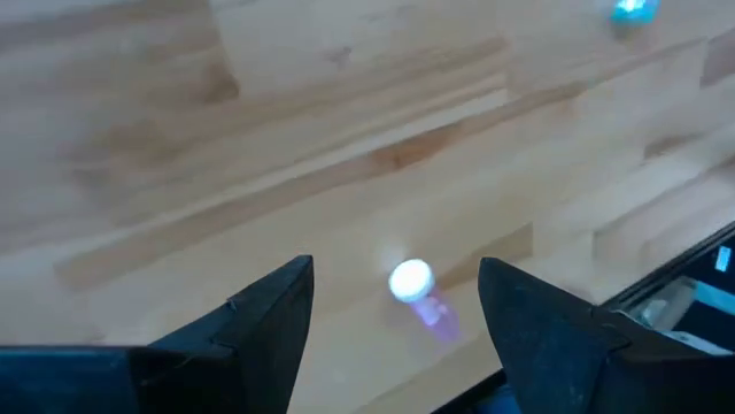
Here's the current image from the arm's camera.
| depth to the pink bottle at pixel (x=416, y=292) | 24 cm |
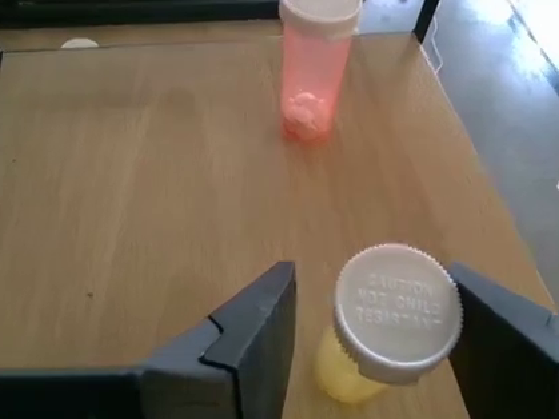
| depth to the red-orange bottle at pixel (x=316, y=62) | 15 cm |
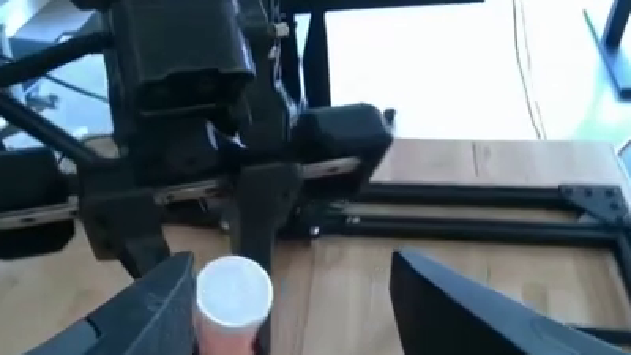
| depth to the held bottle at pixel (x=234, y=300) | 17 cm |
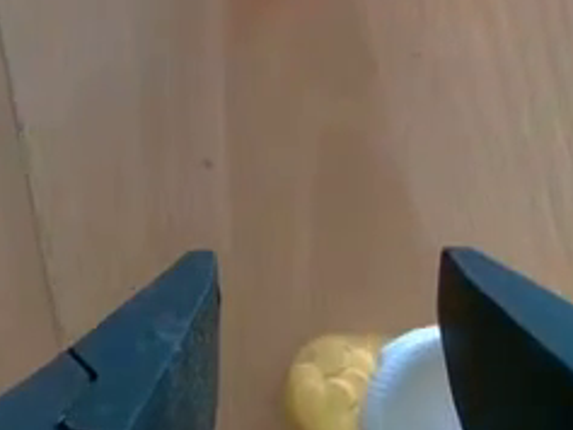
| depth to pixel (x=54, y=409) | 6 cm |
